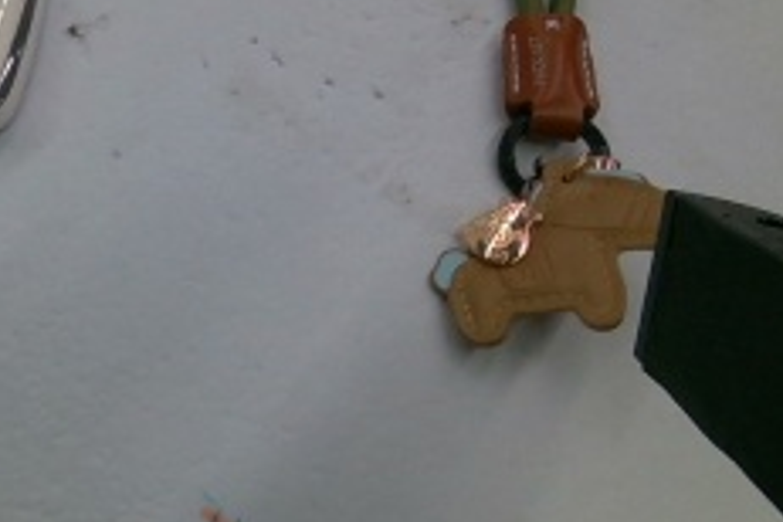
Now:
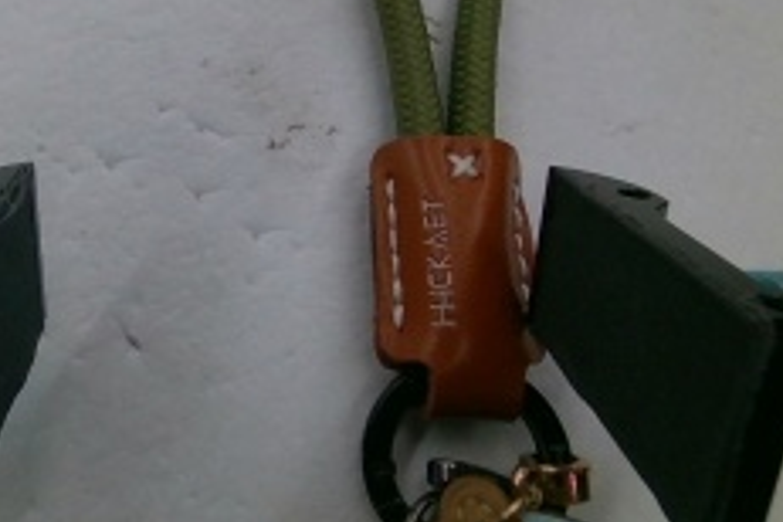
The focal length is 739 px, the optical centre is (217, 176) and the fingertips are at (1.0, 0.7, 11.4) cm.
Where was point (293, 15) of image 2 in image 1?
out of view
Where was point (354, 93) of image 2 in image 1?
[496, 7]
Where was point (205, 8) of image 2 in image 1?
out of view
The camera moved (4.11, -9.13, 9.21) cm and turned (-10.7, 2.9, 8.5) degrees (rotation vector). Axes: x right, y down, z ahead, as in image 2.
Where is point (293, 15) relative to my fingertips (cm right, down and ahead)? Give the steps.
Match in image 1: out of view, so can't triangulate
Depth ≈ 12.9 cm
Right of the camera = (x − centre x) × depth / focal length = (293 − 217) × 12.9 / 739 = 1.3 cm
Down from the camera = (y − centre y) × depth / focal length = (15 − 176) × 12.9 / 739 = -2.8 cm
From the fingertips = (right, down, depth) − fingertips = (1.3, -2.8, 12.9) − (1.0, 0.7, 11.4) = (0.3, -3.5, 1.5) cm
Would closing now pinch that exact spot? no
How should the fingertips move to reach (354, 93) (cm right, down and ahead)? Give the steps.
Match in image 1: (496, 7)
Lens distortion: small
Without the rotation = (496, 7) rotated by (10.7, -2.9, -8.5) degrees = (432, -182)
Shift in y = -182 − 93 = -275 px
Pixels from centre = -182 − 176 = -358 px
Depth = (focal length × move down − pixels from centre × move ahead) / shift = (739 × (-9.13) − (-358) × 9.21) / (-275) = (-6747.07 − (-3297.18)) / (-275) = -3449.89 / (-275) = 12.5 cm
Right of the camera = (x − centre x) × depth / focal length = (354 − 217) × 12.5 / 739 = 2.3 cm
Down from the camera = (y − centre y) × depth / focal length = (93 − 176) × 12.5 / 739 = -1.4 cm
From the fingertips = (right, down, depth) − fingertips = (2.3, -1.4, 12.5) − (1.0, 0.7, 11.4) = (1.3, -2.1, 1.1) cm
Would closing now pinch that exact spot? no
